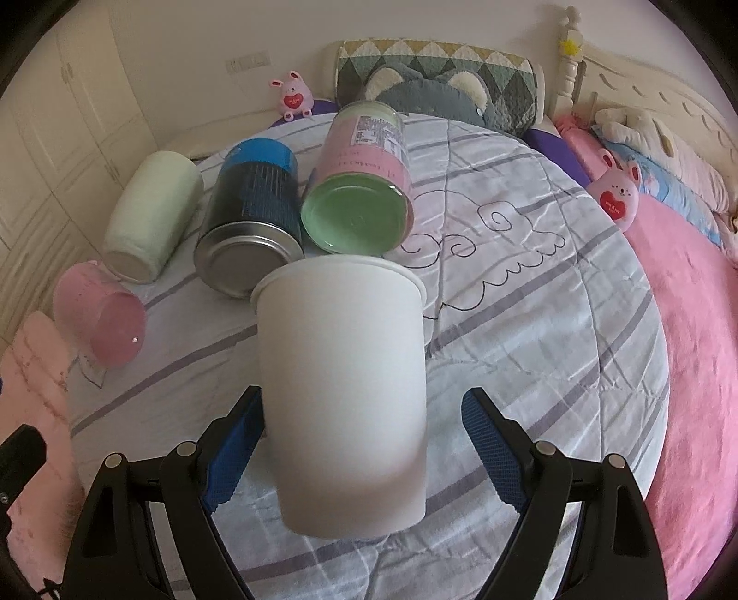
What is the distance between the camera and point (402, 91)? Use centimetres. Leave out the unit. 61.4
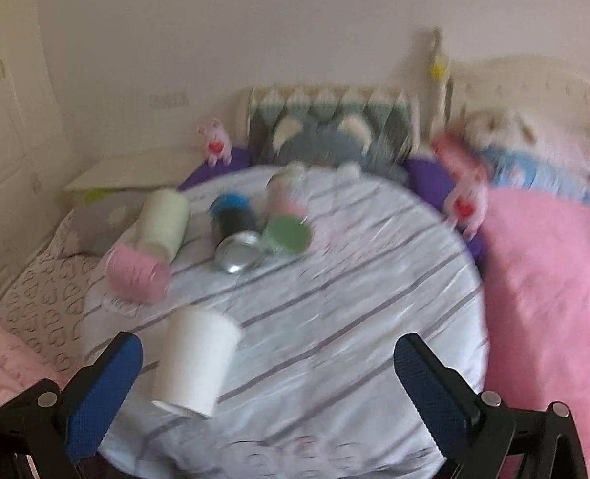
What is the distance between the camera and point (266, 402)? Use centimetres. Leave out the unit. 24.0
